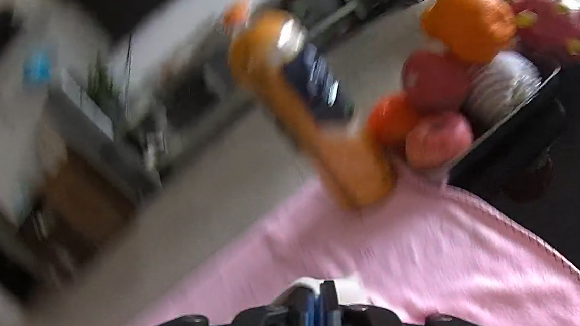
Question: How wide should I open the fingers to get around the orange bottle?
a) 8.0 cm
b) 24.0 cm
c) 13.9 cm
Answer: a

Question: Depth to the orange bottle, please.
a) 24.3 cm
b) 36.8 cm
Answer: b

